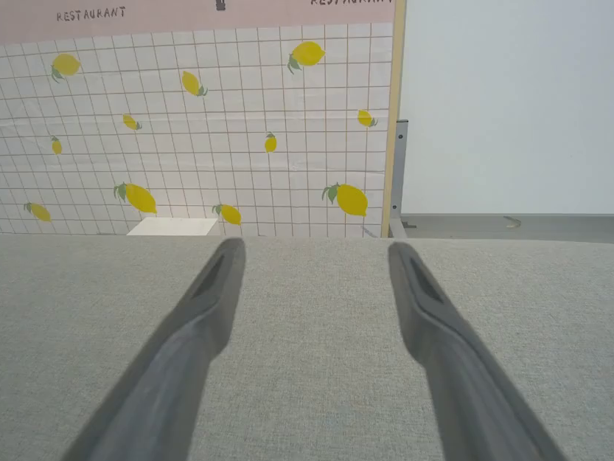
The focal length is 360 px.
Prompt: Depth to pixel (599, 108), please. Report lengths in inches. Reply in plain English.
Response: The camera is separated from pixel (599, 108) by 36.8 in.

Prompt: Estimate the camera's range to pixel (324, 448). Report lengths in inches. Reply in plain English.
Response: Pixel (324, 448) appears at a camera distance of 8.4 in.

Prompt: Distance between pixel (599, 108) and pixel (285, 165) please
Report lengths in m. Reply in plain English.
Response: The vector from pixel (599, 108) to pixel (285, 165) has a length of 0.843 m.

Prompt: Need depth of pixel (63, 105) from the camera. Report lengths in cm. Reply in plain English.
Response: In camera coordinates, pixel (63, 105) has a depth of 91.0 cm.

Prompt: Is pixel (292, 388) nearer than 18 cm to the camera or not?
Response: No.

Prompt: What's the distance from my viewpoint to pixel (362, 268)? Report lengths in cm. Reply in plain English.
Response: In this image, the depth of pixel (362, 268) is roughly 38.4 cm.

